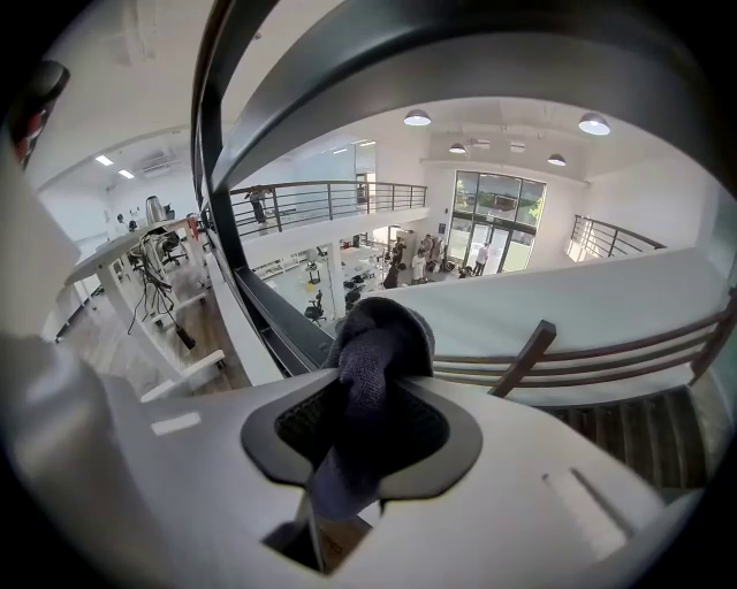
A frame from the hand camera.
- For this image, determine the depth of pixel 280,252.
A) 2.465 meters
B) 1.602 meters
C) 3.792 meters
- A) 2.465 meters
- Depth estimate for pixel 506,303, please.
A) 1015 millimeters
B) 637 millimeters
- A) 1015 millimeters
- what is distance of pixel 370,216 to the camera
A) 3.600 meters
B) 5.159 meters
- A) 3.600 meters
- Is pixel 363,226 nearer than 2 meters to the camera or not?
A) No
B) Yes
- A) No
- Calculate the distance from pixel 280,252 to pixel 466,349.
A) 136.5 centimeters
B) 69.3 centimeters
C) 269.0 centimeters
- C) 269.0 centimeters
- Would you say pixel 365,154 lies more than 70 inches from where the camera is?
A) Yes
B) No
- A) Yes
